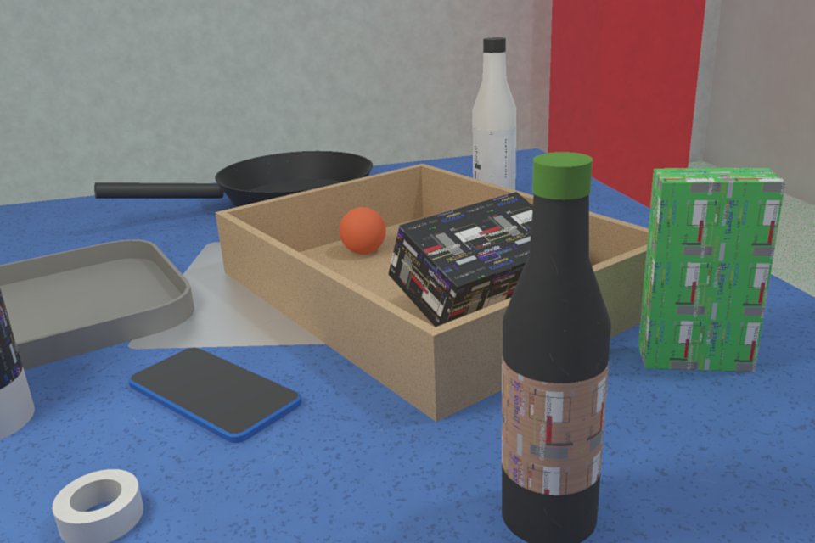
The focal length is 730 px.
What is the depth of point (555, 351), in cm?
38.7
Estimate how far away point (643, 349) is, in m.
0.628
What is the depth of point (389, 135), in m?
4.047
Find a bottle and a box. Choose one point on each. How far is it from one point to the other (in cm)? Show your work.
Bottle: at (555, 366), depth ≈ 39.0 cm
Box: at (463, 257), depth ≈ 67.8 cm
Difference across the image ≈ 6.9 cm
Depth difference = 67.8 − 39.0 = 28.8 cm
Total distance = √(difference across the image² + depth difference²) = √(6.9² + 28.8²) = 29.6 cm
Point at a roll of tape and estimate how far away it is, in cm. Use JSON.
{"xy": [92, 495], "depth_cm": 49.0}
